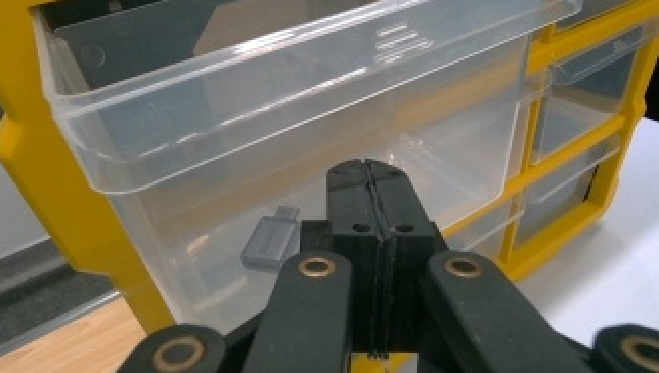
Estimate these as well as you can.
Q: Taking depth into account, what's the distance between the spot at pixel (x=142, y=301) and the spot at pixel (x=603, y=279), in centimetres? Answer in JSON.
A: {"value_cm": 37.4}
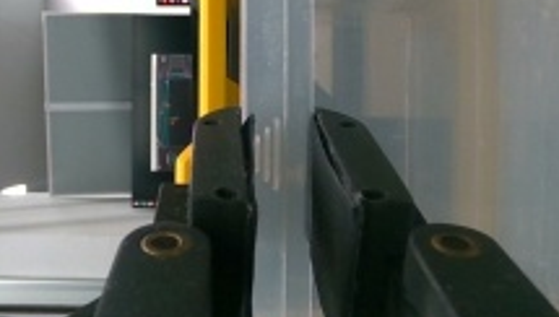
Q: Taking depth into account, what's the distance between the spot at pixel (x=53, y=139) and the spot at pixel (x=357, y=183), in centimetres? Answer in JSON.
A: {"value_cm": 203.9}
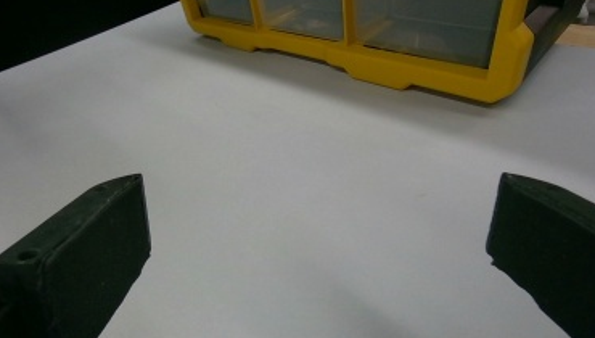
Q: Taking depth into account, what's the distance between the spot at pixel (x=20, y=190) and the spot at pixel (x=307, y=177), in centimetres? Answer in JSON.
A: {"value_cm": 22.4}
